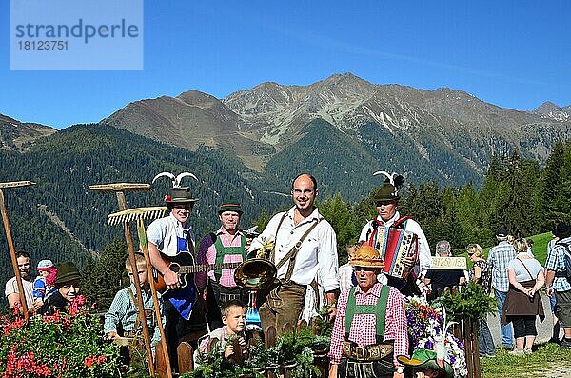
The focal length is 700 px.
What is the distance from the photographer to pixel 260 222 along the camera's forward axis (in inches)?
2773

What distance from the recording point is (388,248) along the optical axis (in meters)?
7.44

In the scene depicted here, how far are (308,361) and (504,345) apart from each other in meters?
7.15

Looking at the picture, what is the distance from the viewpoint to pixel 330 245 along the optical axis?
6.89 meters

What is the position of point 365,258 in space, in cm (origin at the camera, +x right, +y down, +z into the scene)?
(65, 56, 562)

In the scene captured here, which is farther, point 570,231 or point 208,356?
point 570,231

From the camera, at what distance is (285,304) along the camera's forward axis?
22.5 ft

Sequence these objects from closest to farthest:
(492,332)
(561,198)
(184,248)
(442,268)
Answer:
(184,248) → (442,268) → (492,332) → (561,198)

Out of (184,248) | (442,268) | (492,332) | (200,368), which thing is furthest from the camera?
(492,332)

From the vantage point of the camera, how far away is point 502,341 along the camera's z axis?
12438 millimetres

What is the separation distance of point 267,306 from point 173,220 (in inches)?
51.7

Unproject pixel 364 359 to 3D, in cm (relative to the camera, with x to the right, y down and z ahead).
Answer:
(63, 137, 562)

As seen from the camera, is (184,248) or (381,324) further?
(184,248)

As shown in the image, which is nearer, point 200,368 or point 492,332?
point 200,368

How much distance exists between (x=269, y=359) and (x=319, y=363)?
2.29 feet

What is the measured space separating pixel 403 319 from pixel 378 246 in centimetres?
188

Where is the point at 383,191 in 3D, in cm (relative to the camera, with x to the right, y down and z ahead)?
(107, 3, 770)

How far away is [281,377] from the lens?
562 centimetres

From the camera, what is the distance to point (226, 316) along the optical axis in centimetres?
561

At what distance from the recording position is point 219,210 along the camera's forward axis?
25.3 feet

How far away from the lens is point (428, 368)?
6039mm

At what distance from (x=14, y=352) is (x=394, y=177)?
4553 millimetres

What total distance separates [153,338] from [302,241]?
1.67 meters
